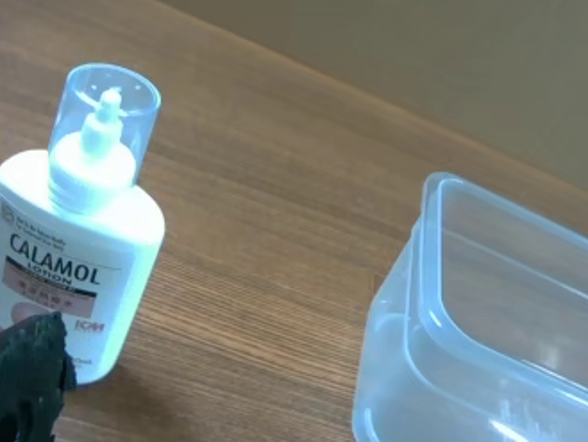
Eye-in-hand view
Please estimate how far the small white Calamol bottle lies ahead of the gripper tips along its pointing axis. 9.0 cm.
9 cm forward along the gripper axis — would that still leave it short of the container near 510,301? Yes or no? Yes.
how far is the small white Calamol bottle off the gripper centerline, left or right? 9.2 cm left.
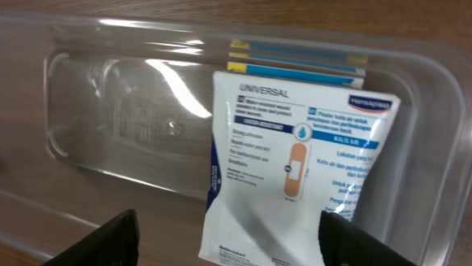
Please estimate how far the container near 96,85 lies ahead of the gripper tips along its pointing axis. 16.1 cm.
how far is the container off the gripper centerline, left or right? 12.8 cm left.
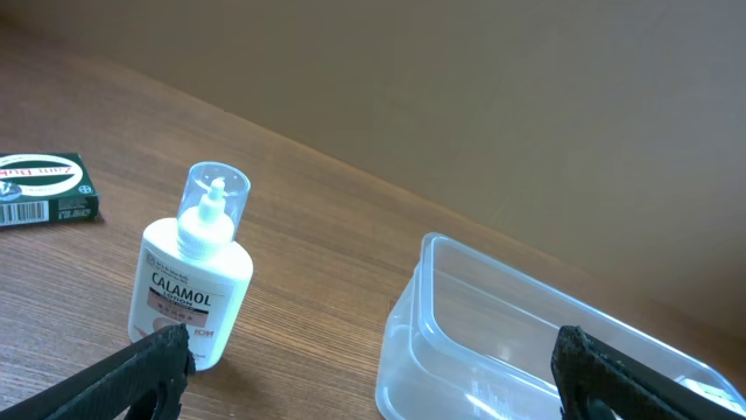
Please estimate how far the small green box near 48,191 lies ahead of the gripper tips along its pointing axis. 18.3 cm.
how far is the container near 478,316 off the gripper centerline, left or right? 10.1 cm right.
